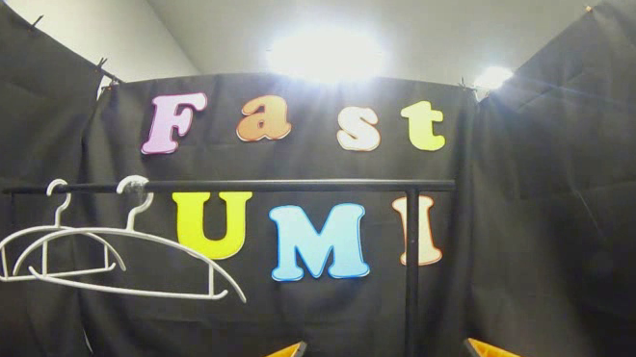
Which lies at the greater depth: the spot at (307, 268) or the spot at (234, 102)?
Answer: The spot at (234, 102)
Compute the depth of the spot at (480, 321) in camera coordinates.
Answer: 88.2 cm
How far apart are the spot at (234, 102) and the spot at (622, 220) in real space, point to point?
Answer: 147.3 cm
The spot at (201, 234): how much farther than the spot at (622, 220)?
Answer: 69.7 cm
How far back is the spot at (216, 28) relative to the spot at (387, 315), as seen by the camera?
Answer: 172.5 cm
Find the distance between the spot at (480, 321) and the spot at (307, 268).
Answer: 67.4 cm
